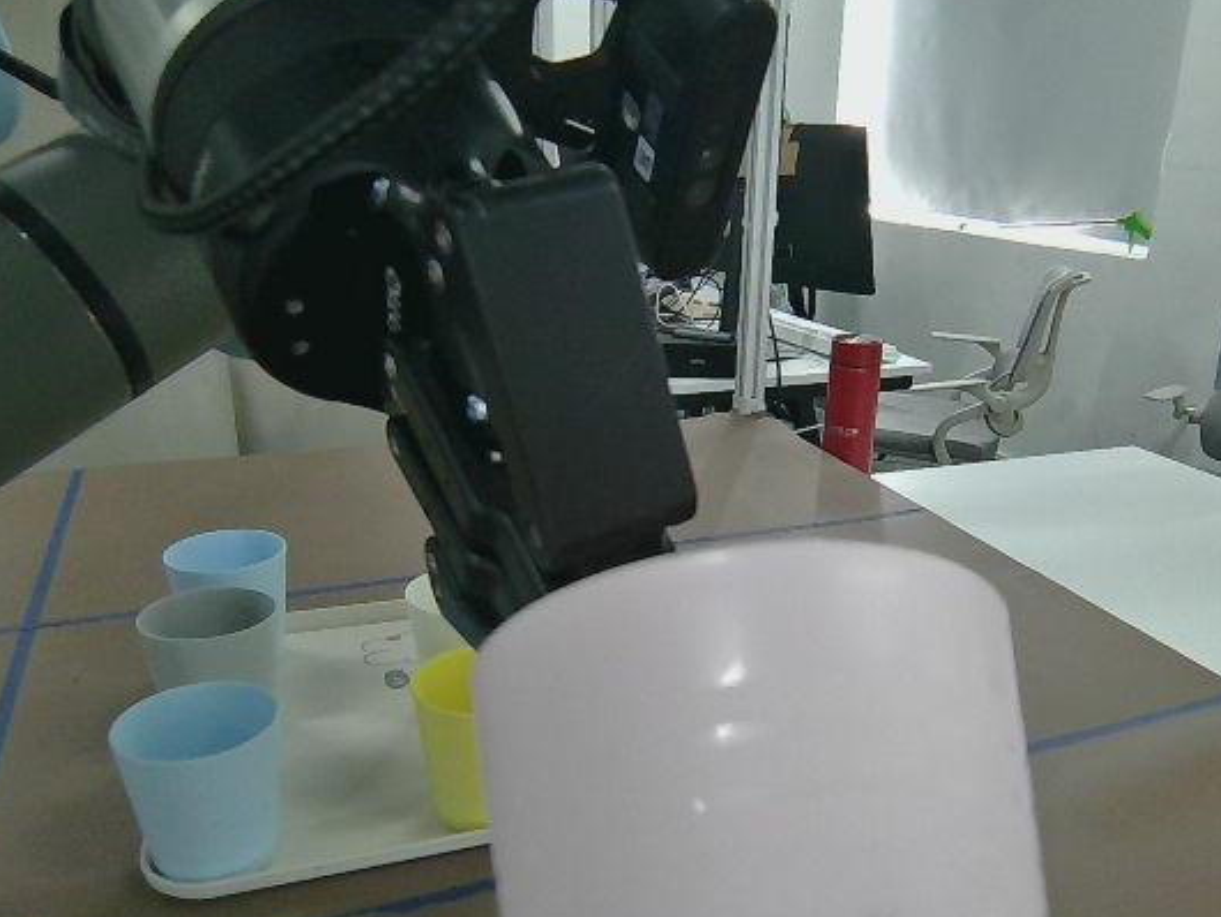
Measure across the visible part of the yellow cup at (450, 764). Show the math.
Real size ≈ 9.6 cm
Edges: (442, 654), (455, 831)
Size in the image = √((455 − 442)² + (831 − 654)²) = 177 px
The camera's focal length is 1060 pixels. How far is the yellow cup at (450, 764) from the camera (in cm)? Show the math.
Depth = focal length × real size ÷ size in the image = 1060 × 9.6 ÷ 177 = 57.5 cm
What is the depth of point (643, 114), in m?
0.26
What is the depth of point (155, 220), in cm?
21.4
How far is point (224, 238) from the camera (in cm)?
21.3
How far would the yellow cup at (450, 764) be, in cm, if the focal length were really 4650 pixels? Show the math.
Depth = focal length × real size ÷ size in the image = 4650 × 9.6 ÷ 177 = 252.2 cm
